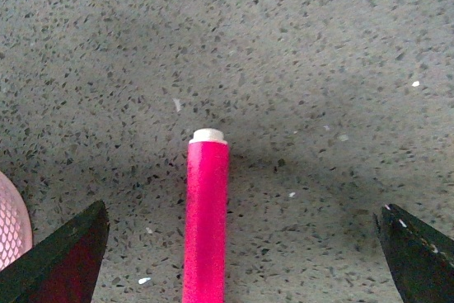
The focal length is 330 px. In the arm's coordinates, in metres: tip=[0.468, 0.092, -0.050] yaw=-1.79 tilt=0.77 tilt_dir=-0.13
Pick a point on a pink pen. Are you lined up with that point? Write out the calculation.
Pink pen: pixel (208, 154)
Where the gripper would land if lowered straight down: (236, 214)
Offset right in the image ~ -0.011 m
Offset up in the image ~ 0.022 m
Image right, in the arm's axes = (cos(yaw), sin(yaw)) = (cos(-1.79), sin(-1.79)) = (-0.217, -0.976)
Image up, in the arm's axes = (-sin(yaw), cos(yaw)) = (0.976, -0.217)
Move = offset right * image right + offset up * image up = -0.011 * (-0.217, -0.976) + 0.022 * (0.976, -0.217) = (0.024, 0.006) m
New position = tip + move = (0.468, 0.092) + (0.024, 0.006) = (0.492, 0.098) m
Distance to move = sqrt(0.024**2 + 0.006**2) = 0.025 m
Lined up (within 0.02 m)? 0.025 >= 0.02, so no
